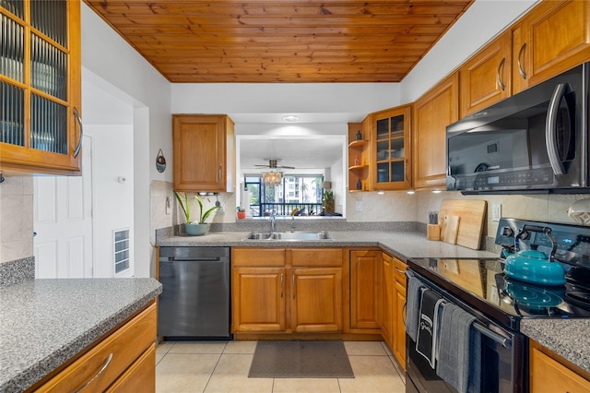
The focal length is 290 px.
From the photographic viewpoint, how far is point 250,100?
2854 millimetres

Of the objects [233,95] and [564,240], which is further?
[233,95]

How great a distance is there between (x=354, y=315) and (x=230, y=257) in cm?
117

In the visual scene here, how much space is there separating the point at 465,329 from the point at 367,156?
6.41 ft

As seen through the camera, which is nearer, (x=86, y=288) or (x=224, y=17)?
(x=86, y=288)

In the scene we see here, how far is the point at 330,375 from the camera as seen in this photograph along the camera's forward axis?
2.06 m

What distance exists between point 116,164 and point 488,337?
4245mm

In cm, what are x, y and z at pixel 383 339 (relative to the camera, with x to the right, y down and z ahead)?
(76, 124, 251)

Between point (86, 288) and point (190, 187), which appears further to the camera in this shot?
point (190, 187)

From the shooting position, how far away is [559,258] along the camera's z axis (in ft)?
4.42

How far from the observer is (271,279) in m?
2.48

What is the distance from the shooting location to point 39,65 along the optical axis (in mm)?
1047

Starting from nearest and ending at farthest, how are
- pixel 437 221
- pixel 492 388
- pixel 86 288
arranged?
pixel 492 388, pixel 86 288, pixel 437 221

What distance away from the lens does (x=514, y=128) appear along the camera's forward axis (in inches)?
49.5

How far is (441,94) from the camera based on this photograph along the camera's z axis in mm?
2059

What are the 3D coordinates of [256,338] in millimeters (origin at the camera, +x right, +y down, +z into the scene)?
(-335, 1239, 2545)

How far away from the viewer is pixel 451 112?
1.92m

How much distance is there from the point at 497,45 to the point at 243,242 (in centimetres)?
214

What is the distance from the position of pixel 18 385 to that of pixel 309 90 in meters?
2.75

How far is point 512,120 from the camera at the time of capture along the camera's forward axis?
4.17ft

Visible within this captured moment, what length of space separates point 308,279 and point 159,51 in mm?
2187

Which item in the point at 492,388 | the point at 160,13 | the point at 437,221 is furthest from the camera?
the point at 437,221

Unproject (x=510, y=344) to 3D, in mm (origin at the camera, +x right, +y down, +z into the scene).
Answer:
(689, 474, 931)
